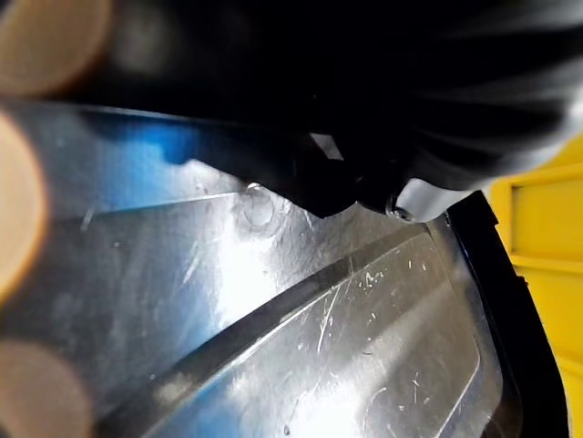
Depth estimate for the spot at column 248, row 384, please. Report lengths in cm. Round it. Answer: approx. 7 cm
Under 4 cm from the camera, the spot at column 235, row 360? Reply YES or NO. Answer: NO
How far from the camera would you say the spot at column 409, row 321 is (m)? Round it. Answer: approx. 0.12 m
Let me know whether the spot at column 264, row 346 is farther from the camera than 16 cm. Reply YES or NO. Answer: NO
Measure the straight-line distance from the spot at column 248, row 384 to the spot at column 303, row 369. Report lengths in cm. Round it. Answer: approx. 2 cm
